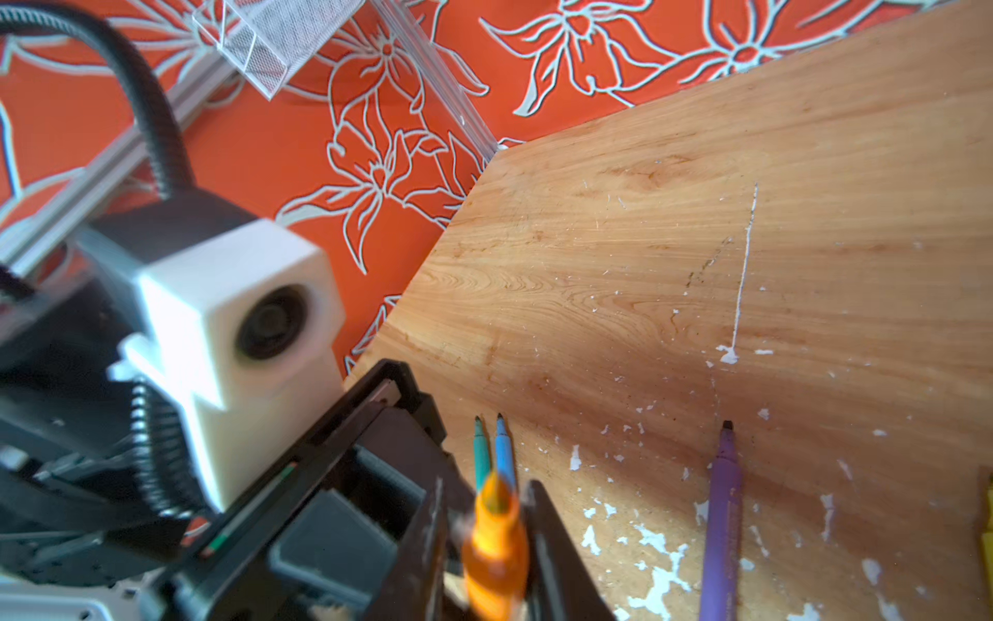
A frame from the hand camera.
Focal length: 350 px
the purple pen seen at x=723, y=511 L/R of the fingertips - right
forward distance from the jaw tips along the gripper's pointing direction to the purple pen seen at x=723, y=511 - 0.067 metres
